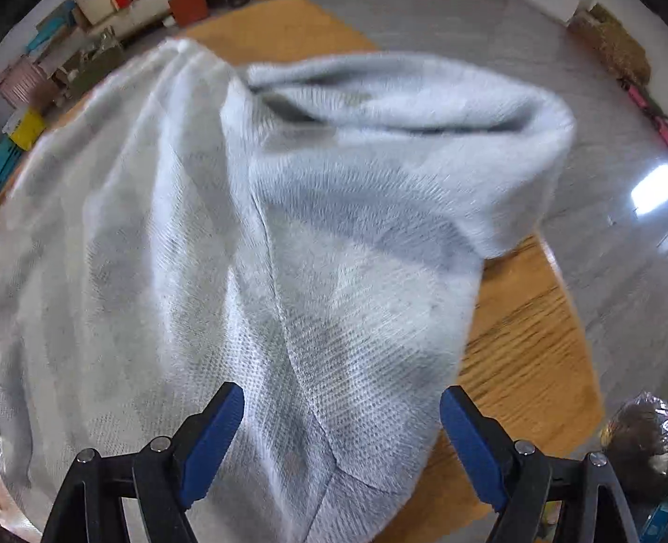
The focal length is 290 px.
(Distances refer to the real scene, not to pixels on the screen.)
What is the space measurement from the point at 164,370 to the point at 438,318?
153 millimetres

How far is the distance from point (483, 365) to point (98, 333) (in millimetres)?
244

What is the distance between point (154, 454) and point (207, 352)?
0.08 meters

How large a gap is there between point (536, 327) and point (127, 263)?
27.3 centimetres

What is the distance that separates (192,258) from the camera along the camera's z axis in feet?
0.50

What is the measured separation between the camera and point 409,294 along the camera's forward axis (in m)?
0.14

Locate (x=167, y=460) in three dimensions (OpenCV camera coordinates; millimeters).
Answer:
(-48, 51, 58)

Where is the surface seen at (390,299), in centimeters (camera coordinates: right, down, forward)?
(2.9, 1.4, 14.4)

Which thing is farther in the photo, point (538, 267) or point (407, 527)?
point (538, 267)

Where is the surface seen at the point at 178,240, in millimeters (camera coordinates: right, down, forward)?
(-93, -20, 155)

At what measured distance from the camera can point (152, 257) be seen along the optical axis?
0.524ft

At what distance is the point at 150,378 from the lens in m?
0.13

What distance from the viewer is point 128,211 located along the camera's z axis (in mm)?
171

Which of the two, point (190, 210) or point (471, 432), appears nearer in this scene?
point (471, 432)

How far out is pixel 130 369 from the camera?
13.5 centimetres

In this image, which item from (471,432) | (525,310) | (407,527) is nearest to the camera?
(471,432)

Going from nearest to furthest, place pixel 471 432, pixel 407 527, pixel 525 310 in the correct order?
pixel 471 432, pixel 407 527, pixel 525 310

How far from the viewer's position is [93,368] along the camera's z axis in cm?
13.0

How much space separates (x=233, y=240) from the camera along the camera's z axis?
0.514ft

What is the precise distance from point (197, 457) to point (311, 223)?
12.7cm

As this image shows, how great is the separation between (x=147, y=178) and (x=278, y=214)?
12.0 cm

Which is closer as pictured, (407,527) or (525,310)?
(407,527)

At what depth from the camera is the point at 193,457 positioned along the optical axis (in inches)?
2.45
